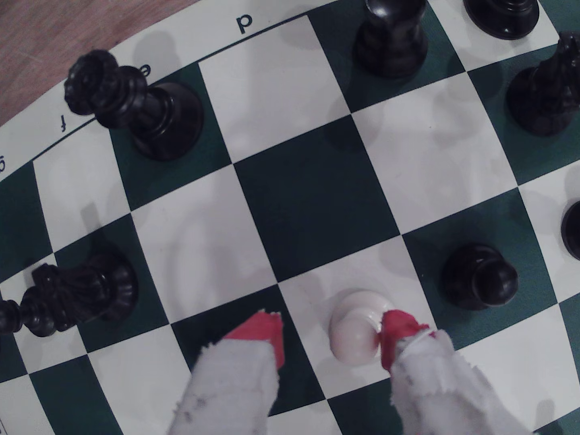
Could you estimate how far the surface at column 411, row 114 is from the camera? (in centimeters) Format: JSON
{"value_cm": 13.6}

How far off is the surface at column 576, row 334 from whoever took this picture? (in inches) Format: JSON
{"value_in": 4.9}

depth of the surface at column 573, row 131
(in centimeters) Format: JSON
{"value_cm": 12.7}

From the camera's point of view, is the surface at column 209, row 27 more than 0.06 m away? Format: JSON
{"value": true}

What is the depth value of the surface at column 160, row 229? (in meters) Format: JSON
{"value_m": 0.148}

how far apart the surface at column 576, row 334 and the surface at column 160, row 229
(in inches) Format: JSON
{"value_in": 5.2}

